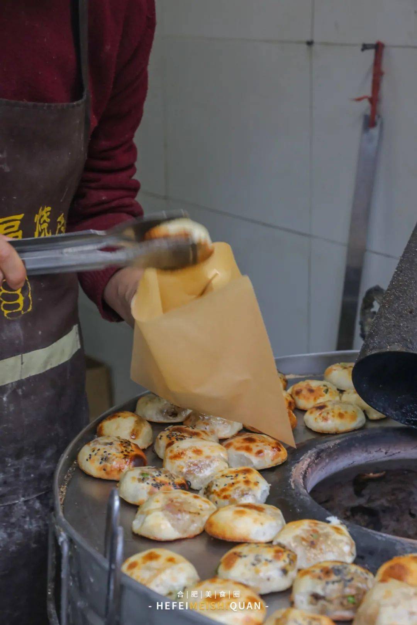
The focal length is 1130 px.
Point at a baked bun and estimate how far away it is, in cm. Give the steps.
Pixel: (317, 542)
Opposite edges: (275, 536), (356, 548)
Size in the image = √((356 - 275)² + (548 - 536)²) = 82 px
Physical size ≈ 7.5 cm
Distance from the camera = focal length × physical size / size in the image = 1130 × 7.5 / 82 = 103.4 cm
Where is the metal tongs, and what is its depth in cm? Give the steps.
Pixel: (107, 249)
Opposite edges: (19, 254), (197, 243)
Size in the image = √((197 - 19)² + (254 - 243)²) = 178 px
Physical size ≈ 17.9 cm
Distance from the camera = focal length × physical size / size in the image = 1130 × 17.9 / 178 = 113.6 cm
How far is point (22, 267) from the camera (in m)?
1.09
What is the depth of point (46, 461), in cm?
138.8
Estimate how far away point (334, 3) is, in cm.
170.9
